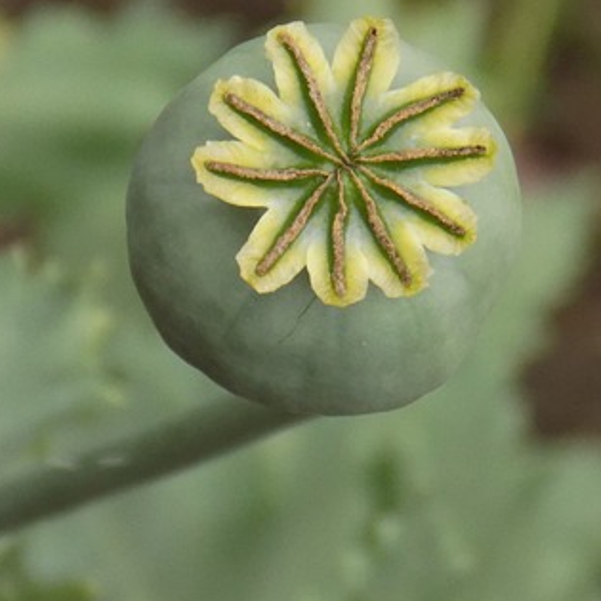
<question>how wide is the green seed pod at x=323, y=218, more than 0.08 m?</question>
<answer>No.</answer>
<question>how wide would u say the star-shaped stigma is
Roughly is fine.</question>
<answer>Approx. 0.03 m.</answer>
